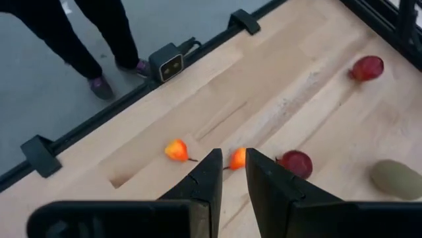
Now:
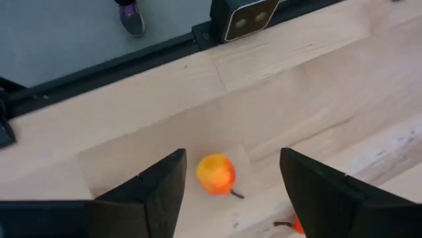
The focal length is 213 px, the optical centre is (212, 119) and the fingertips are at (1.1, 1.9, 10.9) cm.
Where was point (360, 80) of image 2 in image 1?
[246, 80]
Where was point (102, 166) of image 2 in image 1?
[113, 166]
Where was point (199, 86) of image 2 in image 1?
[156, 109]
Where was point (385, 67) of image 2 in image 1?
[258, 70]
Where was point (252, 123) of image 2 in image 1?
[191, 119]
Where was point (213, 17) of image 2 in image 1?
[152, 72]
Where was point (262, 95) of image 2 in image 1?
[193, 103]
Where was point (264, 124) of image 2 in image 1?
[198, 118]
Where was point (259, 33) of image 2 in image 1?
[182, 72]
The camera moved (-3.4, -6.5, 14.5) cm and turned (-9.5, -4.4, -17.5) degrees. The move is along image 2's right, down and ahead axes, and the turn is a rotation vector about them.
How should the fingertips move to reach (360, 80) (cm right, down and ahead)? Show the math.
In image 1: (246, 80)
Lens distortion: small
With the camera's turn undone = (246, 80) rotated by (9.5, 4.4, 17.5) degrees = (281, 57)
Shift in x = 281 - 360 = -79 px
Pixels from centre = 281 - 212 = 69 px
Depth = (focal length * move right - pixels from centre * move ahead) / shift = (213 * (-3.4) - 69 * 14.5) / (-79) = (-724.2 - 1000.5) / (-79) = -1724.7 / (-79) = 21.8 cm
Right of the camera ≈ 15.3 cm
Down from the camera ≈ -4.1 cm
From the fingertips = (right, down, depth) - fingertips = (15.3, -4.1, 21.8) - (1.1, 1.9, 10.9) = (14.2, -6.0, 10.9) cm
Between the fingers? no
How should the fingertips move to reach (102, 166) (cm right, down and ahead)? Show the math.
In image 1: (113, 166)
Lens distortion: small
With the camera's turn undone = (113, 166) rotated by (9.5, 4.4, 17.5) degrees = (129, 102)
Shift in y = 102 - 166 = -64 px
Pixels from centre = 102 - 119 = -17 px
Depth = (focal length * move down - pixels from centre * move ahead) / shift = (213 * (-6.5) - (-17) * 14.5) / (-64) = (-1384.5 - (-246.5)) / (-64) = -1138 / (-64) = 17.8 cm
Right of the camera = (x - centre x) * depth / focal length = (102 - 212) * 17.8 / 213 = -9.2 cm
Down from the camera = (y - centre y) * depth / focal length = (166 - 119) * 17.8 / 213 = 3.9 cm
From the fingertips = (right, down, depth) - fingertips = (-9.2, 3.9, 17.8) - (1.1, 1.9, 10.9) = (-10.3, 2.0, 6.9) cm
Between the fingers? no
